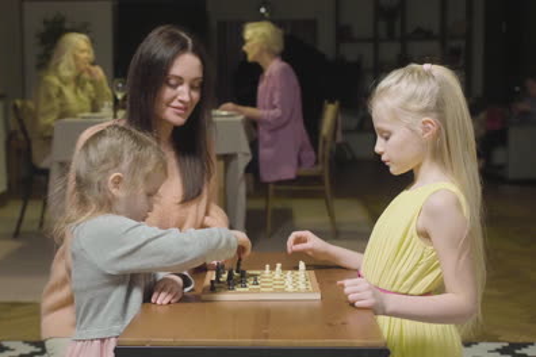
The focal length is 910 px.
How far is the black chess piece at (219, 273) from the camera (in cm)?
160.6
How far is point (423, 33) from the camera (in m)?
11.953
